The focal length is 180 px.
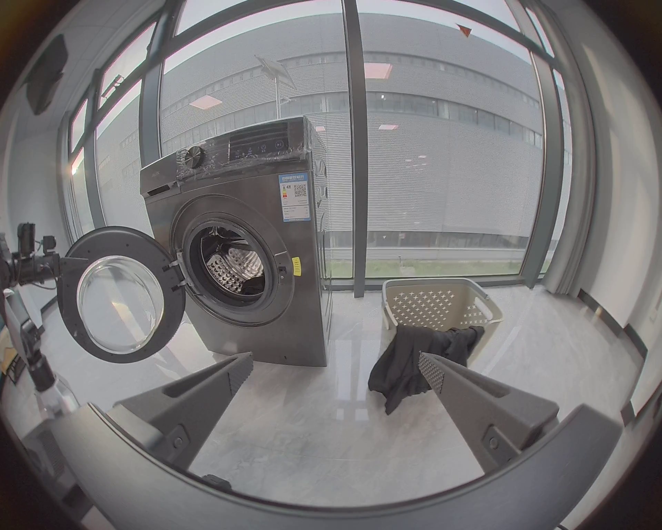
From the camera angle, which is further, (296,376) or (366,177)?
(366,177)

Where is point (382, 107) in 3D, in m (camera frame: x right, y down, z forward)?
(0.263, -0.811, 0.727)

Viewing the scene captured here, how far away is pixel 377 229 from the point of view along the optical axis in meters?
1.046

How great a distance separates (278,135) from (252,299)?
52.6 centimetres

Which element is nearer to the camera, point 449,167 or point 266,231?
point 266,231

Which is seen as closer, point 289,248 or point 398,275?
point 289,248

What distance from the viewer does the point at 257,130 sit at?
32.9 cm

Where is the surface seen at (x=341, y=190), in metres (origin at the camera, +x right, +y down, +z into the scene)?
(0.056, -0.411, 0.964)

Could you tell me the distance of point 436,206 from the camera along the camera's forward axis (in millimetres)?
952

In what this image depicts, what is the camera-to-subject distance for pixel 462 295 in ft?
2.019

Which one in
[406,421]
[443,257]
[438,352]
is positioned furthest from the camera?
[443,257]

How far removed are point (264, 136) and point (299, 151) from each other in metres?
0.093

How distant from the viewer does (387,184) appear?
3.029 feet

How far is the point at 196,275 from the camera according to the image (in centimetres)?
53.2

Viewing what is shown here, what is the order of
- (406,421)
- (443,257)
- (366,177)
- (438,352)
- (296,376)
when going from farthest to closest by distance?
(443,257) → (366,177) → (296,376) → (406,421) → (438,352)

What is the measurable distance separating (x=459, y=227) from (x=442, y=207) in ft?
0.616

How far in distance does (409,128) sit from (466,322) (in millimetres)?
978

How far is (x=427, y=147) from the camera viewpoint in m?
0.806

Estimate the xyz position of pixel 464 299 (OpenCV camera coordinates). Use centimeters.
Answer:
(53.2, 14.2, 60.9)

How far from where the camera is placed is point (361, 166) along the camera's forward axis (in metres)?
0.800

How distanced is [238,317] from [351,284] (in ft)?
2.483

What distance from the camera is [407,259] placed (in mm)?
1133

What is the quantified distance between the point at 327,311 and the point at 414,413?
1.645ft
